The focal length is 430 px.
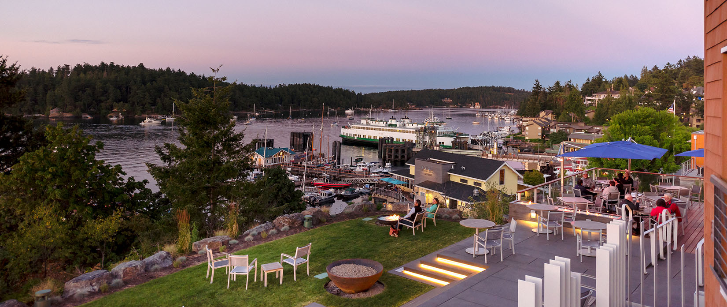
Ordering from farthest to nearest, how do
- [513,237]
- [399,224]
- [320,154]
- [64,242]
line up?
[320,154] → [64,242] → [399,224] → [513,237]

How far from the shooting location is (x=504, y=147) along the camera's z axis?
75.1m

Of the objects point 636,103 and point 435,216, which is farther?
point 636,103

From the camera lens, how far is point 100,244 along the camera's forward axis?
45.9ft

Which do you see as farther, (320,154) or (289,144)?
(289,144)

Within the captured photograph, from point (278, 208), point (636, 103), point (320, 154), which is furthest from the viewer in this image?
point (636, 103)

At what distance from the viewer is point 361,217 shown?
11.8m

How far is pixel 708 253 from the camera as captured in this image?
11.2 feet

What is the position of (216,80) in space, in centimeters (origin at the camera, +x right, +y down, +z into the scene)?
(-601, -301, 1761)

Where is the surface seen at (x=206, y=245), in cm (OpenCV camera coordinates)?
(-330, 193, 902)

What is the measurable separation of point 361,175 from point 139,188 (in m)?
38.2

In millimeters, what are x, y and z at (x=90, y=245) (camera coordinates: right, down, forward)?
(-8673, 2935, 13664)

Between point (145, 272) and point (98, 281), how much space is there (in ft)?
2.72

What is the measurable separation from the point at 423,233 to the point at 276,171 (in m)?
17.3

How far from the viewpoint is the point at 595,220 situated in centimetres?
871

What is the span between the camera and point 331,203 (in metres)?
43.1

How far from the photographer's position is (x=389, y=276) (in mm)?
7020

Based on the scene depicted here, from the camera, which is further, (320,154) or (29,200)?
(320,154)

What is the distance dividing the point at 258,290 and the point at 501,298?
361 cm

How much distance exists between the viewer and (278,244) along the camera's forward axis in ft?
30.9

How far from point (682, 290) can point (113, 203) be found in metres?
16.4

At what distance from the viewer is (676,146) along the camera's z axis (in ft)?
107

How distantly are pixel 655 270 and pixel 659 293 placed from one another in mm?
1717
